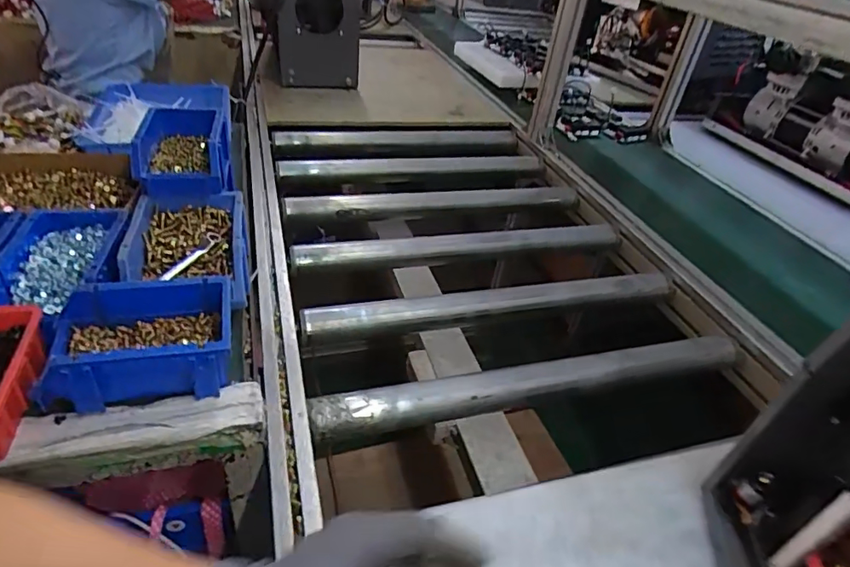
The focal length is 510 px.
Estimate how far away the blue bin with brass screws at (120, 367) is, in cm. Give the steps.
Edge pixels: (49, 351), (232, 341)
True size ≈ 17.4 cm
Size in pixels = √((232 − 49)² + (351 − 341)²) = 183 px
Depth = focal length × true size / size in pixels = 510 × 17.4 / 183 = 48.5 cm
